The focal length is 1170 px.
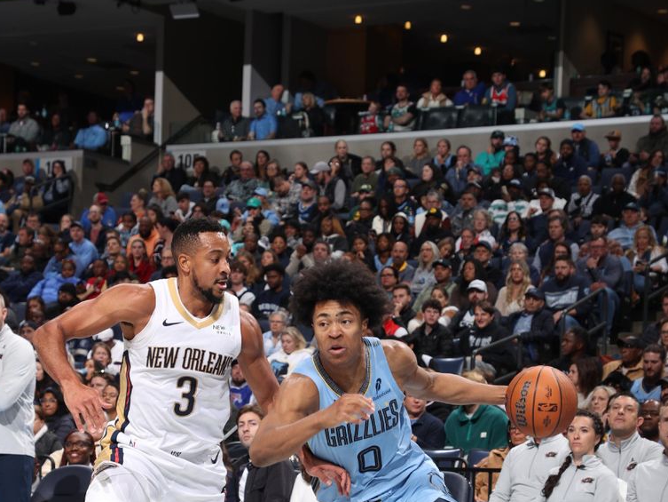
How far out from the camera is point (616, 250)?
43.1ft

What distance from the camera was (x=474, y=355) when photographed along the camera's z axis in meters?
11.4

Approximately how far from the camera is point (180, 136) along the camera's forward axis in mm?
22859

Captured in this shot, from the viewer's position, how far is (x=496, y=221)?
1501cm

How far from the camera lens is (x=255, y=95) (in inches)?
917

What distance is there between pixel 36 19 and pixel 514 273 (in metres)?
15.8

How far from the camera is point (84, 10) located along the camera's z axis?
23.9m

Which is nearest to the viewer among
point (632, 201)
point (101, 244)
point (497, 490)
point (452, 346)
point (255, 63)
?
point (497, 490)

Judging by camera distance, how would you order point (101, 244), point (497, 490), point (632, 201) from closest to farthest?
point (497, 490)
point (632, 201)
point (101, 244)

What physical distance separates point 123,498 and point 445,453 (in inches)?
171

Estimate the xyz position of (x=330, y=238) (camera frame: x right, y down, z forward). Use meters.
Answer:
(-0.05, -0.16, 15.19)

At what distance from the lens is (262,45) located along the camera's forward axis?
922 inches

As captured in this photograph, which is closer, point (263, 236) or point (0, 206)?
point (263, 236)

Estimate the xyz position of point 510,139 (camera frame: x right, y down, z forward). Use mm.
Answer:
(2547, -1600, 16950)

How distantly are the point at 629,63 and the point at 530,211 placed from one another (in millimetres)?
8872

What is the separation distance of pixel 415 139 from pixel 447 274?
6.42m

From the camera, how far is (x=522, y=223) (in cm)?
1432

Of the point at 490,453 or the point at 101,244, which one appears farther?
the point at 101,244

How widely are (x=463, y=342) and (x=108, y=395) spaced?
3.73 metres

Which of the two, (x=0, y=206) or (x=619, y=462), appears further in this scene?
(x=0, y=206)

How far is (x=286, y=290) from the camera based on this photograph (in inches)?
561

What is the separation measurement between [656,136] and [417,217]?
3792 mm

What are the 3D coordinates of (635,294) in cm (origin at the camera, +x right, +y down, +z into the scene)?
(332, 48, 1293)
